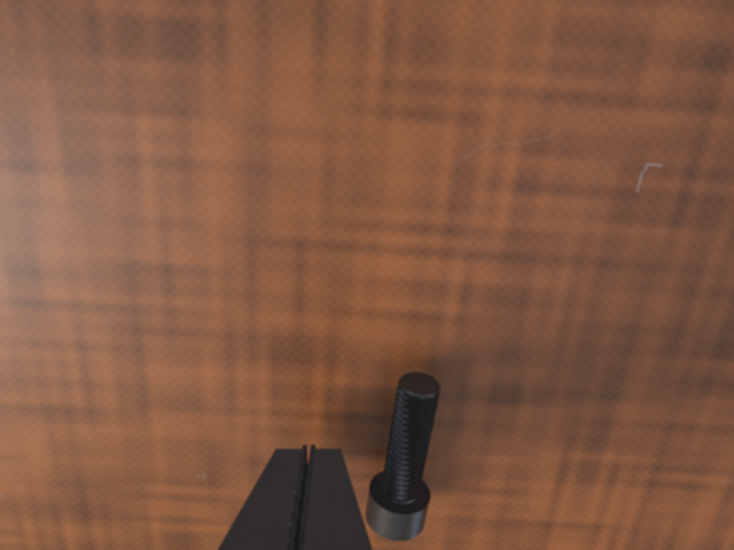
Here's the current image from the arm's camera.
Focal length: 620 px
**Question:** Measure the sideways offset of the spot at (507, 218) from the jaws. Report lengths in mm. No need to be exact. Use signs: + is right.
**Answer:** 35

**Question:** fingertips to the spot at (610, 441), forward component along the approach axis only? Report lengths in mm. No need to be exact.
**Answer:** 8

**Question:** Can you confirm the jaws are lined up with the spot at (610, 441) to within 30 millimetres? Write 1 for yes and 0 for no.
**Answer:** 0

